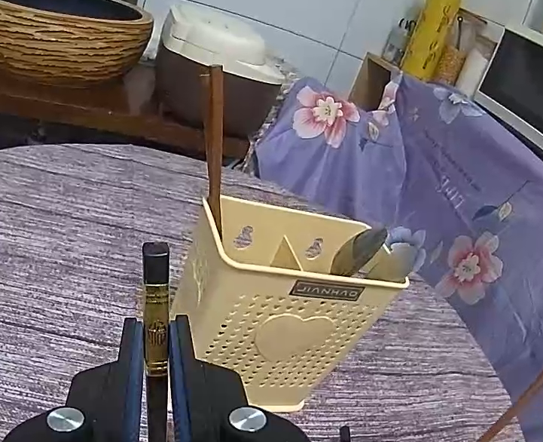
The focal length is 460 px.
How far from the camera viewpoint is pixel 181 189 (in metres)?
0.60

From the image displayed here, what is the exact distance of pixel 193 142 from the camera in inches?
31.93

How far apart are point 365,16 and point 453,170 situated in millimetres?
571

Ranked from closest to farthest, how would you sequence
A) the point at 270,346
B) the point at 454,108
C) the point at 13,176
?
the point at 270,346, the point at 13,176, the point at 454,108

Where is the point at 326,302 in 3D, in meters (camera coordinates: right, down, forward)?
(0.036, 0.050, 0.288)

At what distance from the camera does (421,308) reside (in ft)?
1.94

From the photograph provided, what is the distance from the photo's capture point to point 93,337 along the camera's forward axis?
1.134 ft

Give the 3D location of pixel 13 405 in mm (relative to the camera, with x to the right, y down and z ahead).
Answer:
(-170, 130, 263)

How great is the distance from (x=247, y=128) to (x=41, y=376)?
640mm

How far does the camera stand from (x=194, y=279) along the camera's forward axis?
0.29 metres

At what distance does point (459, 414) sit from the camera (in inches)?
17.29

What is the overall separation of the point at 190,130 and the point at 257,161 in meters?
0.15

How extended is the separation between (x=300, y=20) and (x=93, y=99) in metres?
0.72

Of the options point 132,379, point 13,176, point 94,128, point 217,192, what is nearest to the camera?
point 132,379

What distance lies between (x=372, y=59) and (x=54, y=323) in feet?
4.12

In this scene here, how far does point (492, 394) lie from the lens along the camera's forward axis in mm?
501

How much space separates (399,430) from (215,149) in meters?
0.32

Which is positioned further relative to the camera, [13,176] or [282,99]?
[282,99]

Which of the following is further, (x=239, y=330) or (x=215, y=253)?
(x=239, y=330)

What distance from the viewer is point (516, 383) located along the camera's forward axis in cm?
72.9

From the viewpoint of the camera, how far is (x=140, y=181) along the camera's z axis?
0.57 metres

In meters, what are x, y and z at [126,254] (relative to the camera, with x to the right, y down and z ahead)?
(-0.145, 0.034, 0.447)

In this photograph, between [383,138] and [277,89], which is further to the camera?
[383,138]
